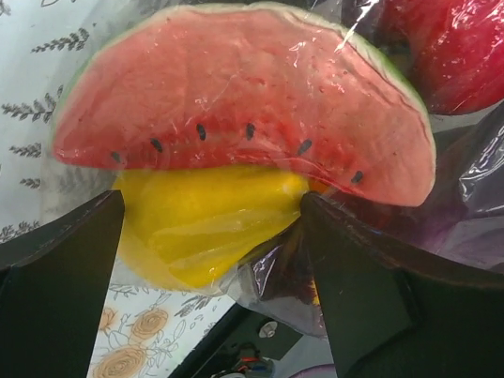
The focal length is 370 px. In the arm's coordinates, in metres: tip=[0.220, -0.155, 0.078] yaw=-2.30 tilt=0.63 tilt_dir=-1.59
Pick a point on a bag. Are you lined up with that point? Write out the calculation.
Bag: at (475, 181)
Spot straight below the gripper: (210, 200)
Gap right in the picture ~ 0.087 m
Gap up in the picture ~ 0.012 m
Picture right, in the arm's axes = (cos(yaw), sin(yaw)) = (cos(-2.30), sin(-2.30)) = (-0.666, -0.746)
Picture up, in the arm's axes = (-sin(yaw), cos(yaw)) = (0.746, -0.666)
Move = gap right * picture right + gap up * picture up = 0.087 * (-0.666, -0.746) + 0.012 * (0.746, -0.666) = (-0.049, -0.073) m
New position = tip + move = (0.220, -0.155) + (-0.049, -0.073) = (0.171, -0.228) m
Distance to move = sqrt((-0.049)**2 + (-0.073)**2) = 0.088 m
Lined up (within 0.02 m)? 0.088 >= 0.02, so no
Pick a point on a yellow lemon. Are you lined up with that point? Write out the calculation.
Yellow lemon: at (203, 219)
Spot straight below the gripper: (210, 200)
Gap right in the picture ~ -0.008 m
Gap up in the picture ~ 0.000 m
Picture right, in the arm's axes = (cos(yaw), sin(yaw)) = (cos(-2.30), sin(-2.30)) = (-0.666, -0.746)
Picture up, in the arm's axes = (-sin(yaw), cos(yaw)) = (0.746, -0.666)
Move = gap right * picture right + gap up * picture up = -0.008 * (-0.666, -0.746) + 0.000 * (0.746, -0.666) = (0.005, 0.006) m
New position = tip + move = (0.220, -0.155) + (0.005, 0.006) = (0.225, -0.149) m
Distance to move = sqrt(0.005**2 + 0.006**2) = 0.008 m
Lined up (within 0.02 m)? 0.008 < 0.02, so yes
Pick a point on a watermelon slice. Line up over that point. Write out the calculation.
Watermelon slice: at (240, 91)
Spot straight below the gripper: (210, 200)
Gap right in the picture ~ 0.008 m
Gap up in the picture ~ 0.047 m
Picture right, in the arm's axes = (cos(yaw), sin(yaw)) = (cos(-2.30), sin(-2.30)) = (-0.666, -0.746)
Picture up, in the arm's axes = (-sin(yaw), cos(yaw)) = (0.746, -0.666)
Move = gap right * picture right + gap up * picture up = 0.008 * (-0.666, -0.746) + 0.047 * (0.746, -0.666) = (0.030, -0.037) m
New position = tip + move = (0.220, -0.155) + (0.030, -0.037) = (0.250, -0.192) m
Distance to move = sqrt(0.030**2 + (-0.037)**2) = 0.048 m
Lined up before moving (within 0.02 m)? 0.048 >= 0.02, so no
